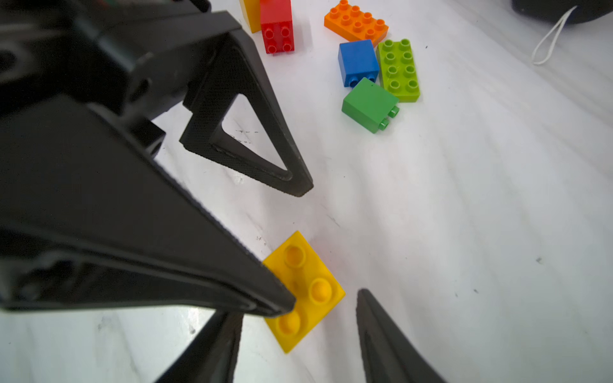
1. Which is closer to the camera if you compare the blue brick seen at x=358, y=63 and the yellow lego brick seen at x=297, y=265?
the yellow lego brick
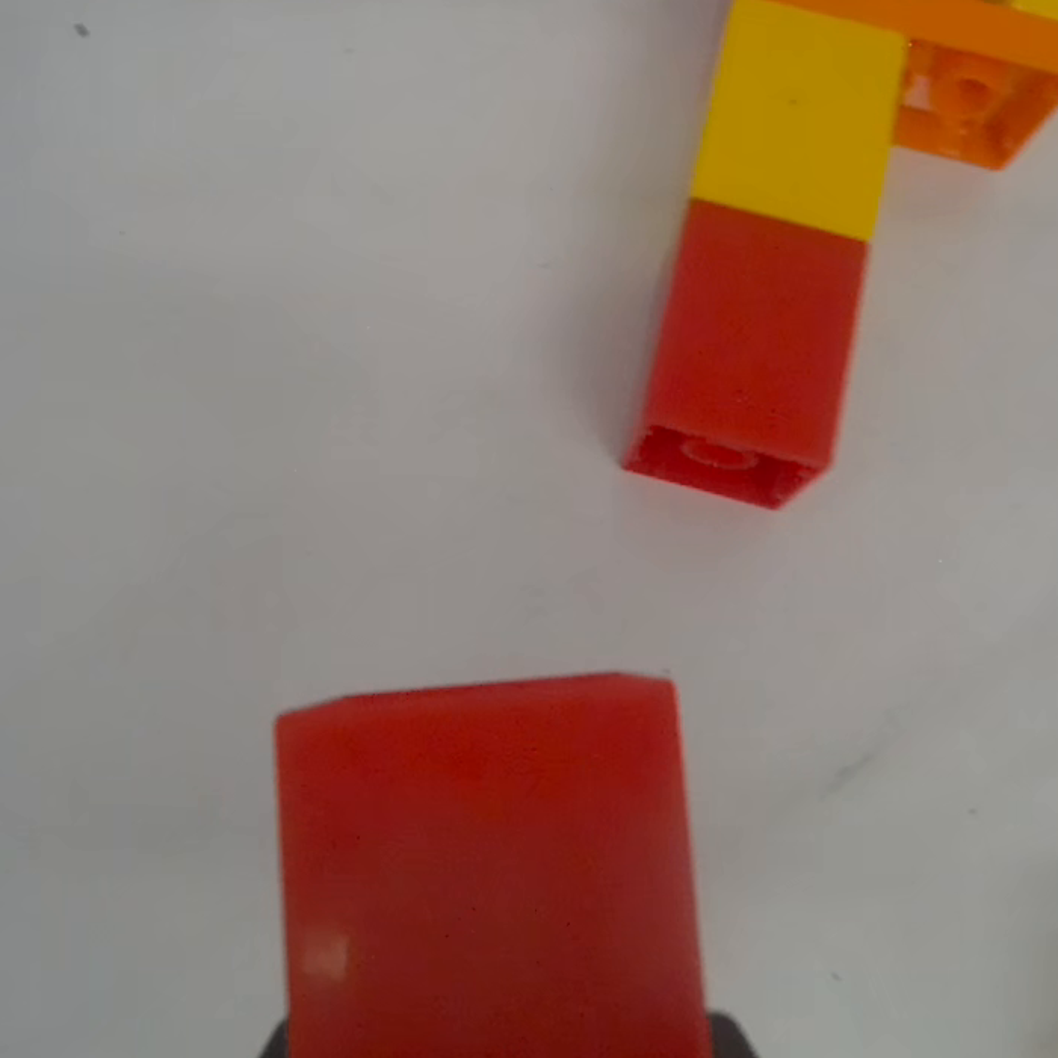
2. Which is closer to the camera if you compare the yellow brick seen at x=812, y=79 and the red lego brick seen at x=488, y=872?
the red lego brick
